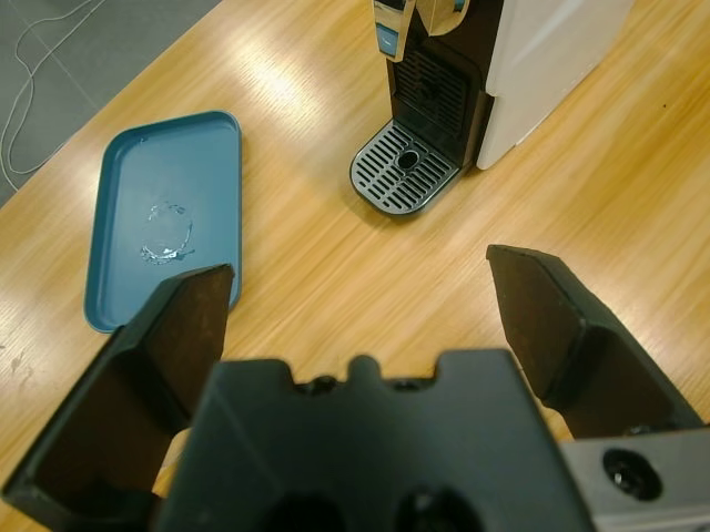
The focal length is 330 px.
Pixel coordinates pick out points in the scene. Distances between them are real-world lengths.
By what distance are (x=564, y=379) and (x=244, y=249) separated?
31.1 centimetres

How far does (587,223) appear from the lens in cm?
28.5

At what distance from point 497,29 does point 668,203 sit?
0.233 meters

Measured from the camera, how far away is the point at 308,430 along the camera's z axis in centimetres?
4.7

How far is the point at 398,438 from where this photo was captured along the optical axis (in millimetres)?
46

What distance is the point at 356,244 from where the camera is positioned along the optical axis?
1.039ft

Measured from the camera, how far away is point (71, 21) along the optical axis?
1.758m

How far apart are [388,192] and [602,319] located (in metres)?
0.243

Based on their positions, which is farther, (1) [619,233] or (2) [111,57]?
(2) [111,57]

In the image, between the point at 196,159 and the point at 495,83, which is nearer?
the point at 495,83

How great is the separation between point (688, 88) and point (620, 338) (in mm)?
397

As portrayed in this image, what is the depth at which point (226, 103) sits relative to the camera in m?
0.384

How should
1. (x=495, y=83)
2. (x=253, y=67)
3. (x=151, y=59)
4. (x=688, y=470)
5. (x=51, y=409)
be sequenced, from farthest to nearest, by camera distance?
(x=151, y=59) > (x=253, y=67) > (x=51, y=409) > (x=495, y=83) > (x=688, y=470)

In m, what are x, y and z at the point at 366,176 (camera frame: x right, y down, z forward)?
(0.004, -0.102, 0.303)

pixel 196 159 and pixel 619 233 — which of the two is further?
pixel 196 159

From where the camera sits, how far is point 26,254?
15.00 inches

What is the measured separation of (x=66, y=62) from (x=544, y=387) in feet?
8.417

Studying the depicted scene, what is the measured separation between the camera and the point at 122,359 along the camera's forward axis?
0.070 metres

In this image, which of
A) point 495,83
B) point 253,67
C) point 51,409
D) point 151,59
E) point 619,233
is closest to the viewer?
point 495,83

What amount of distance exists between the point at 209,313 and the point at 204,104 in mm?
390

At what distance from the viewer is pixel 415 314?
0.292 m

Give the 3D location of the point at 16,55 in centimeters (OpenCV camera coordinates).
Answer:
(-201.2, -134.5, 177.6)

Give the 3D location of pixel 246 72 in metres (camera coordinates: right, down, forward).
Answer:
(-0.137, -0.255, 0.389)
